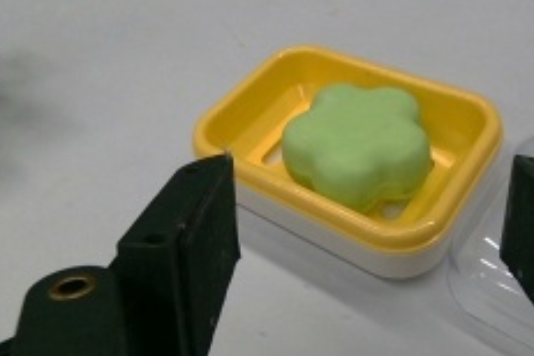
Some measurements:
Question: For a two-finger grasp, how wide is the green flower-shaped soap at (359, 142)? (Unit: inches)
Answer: The span of the green flower-shaped soap at (359, 142) from edge to edge is 2.3 in.

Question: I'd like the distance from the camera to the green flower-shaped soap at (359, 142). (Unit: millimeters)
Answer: The green flower-shaped soap at (359, 142) appears at a camera distance of 208 mm.

